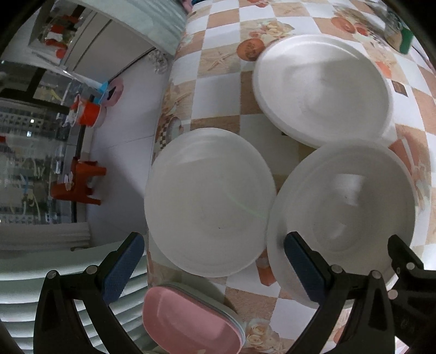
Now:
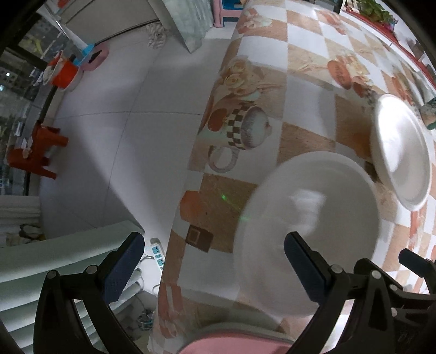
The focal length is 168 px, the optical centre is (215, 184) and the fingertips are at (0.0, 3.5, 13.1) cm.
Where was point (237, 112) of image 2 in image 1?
[164, 126]
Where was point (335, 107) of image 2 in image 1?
[240, 84]
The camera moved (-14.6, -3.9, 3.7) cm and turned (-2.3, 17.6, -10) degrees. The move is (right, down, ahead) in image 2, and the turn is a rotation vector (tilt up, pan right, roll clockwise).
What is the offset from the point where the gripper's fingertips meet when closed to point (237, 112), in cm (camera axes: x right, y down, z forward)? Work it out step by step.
Match in image 1: (164, 126)
Lens distortion: small
Corrected for the turn = (164, 126) rotated by (2.3, -17.6, 10) degrees = (113, 95)
Shift in x = 113 - 237 = -124 px
Pixels from centre = 113 - 215 = -102 px
Depth = (focal length * move right - pixels from centre * move ahead) / shift = (168 * (-14.6) - (-102) * 3.7) / (-124) = (-2452.8 - (-377.4)) / (-124) = -2075.4 / (-124) = 16.7 cm
Right of the camera: about 2.4 cm
Down from the camera: about -7.7 cm
From the fingertips = (right, down, depth) - fingertips = (2.4, -7.7, 16.7) - (0.0, 3.5, 13.1) = (2.4, -11.2, 3.6) cm
Is that point where the fingertips would close? no
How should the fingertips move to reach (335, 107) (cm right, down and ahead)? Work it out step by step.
Match in image 1: (240, 84)
Lens distortion: too large to triangulate
Depth by eye: about 14.2 cm
Right of the camera: about 13.9 cm
Down from the camera: about -8.9 cm
From the fingertips = (right, down, depth) - fingertips = (13.9, -8.9, 14.2) - (0.0, 3.5, 13.1) = (13.9, -12.4, 1.1) cm
Is that point where the fingertips would close? no
